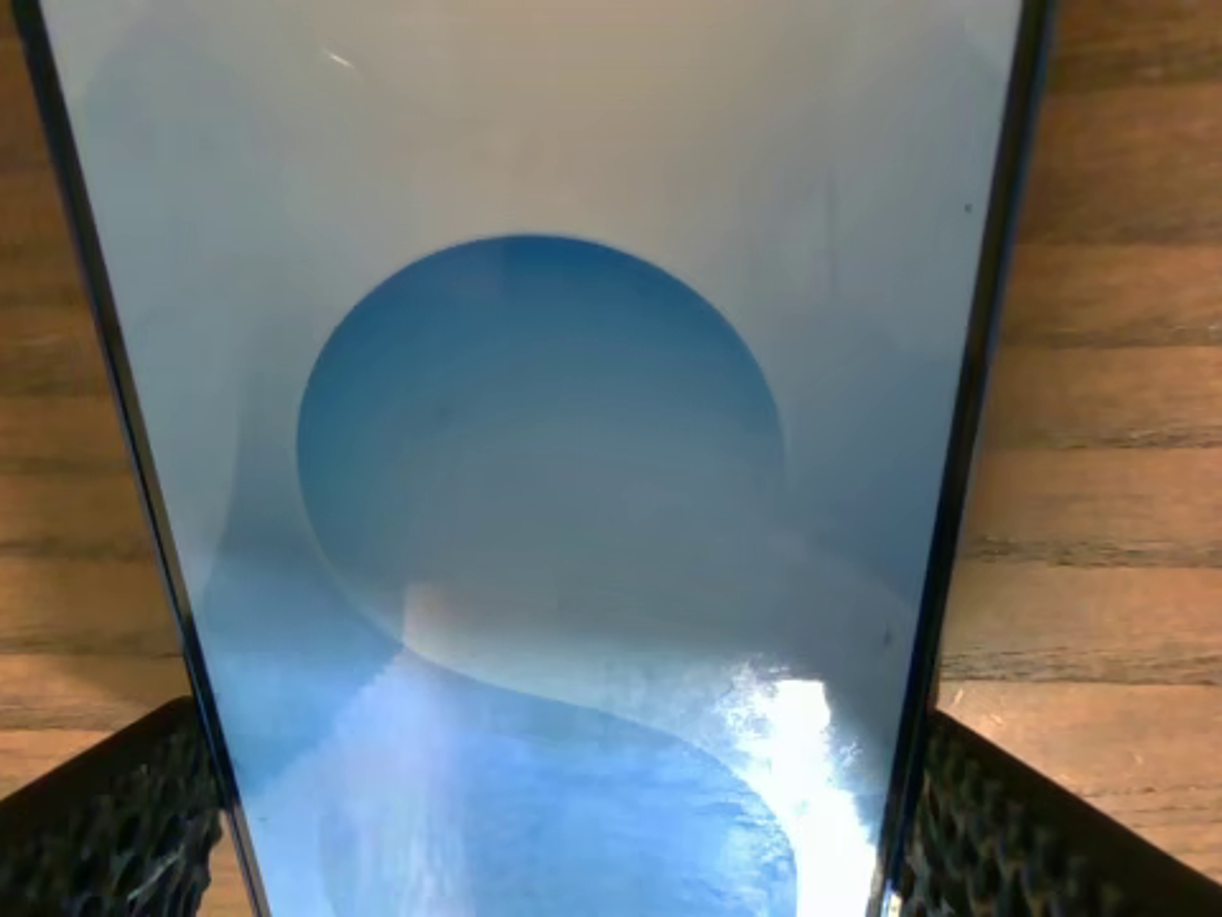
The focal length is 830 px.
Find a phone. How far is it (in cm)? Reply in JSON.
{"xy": [543, 263], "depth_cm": 7.4}
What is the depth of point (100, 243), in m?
0.07
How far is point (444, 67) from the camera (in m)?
0.07
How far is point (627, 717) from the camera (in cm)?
9.3
